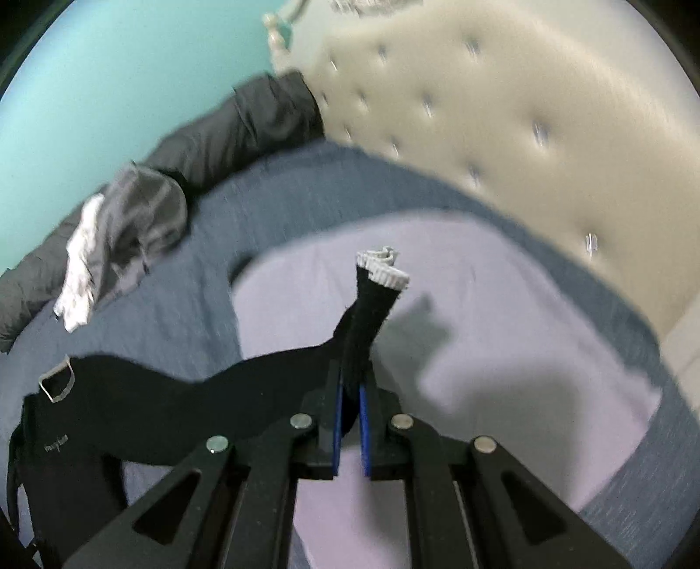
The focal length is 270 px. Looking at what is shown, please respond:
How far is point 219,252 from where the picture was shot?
1.448ft

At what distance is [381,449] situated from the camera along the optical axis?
0.071 m

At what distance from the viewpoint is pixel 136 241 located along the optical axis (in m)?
0.462

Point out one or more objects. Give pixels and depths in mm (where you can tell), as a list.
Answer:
- white-edged cuff (385,267)
- tufted cream headboard (502,109): 220 mm
- pale lilac pillow (502,328): 164 mm

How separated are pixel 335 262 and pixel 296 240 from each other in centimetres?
18.4

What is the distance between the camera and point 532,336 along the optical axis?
15.3cm

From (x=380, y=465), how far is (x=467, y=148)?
0.389 m

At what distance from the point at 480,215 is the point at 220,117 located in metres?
0.736

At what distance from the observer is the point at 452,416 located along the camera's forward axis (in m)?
0.141

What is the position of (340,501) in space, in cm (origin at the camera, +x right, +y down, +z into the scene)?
(-0.6, 12.3, 13.3)

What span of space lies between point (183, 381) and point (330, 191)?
1.295ft

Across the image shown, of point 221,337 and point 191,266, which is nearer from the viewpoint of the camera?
point 221,337

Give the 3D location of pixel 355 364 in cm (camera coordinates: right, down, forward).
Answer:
(0.2, 2.5, 10.4)

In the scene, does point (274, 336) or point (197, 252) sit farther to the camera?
point (197, 252)

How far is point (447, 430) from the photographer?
0.137m

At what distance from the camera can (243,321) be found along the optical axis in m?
0.245

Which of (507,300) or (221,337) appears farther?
(221,337)

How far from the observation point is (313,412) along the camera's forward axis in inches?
3.40
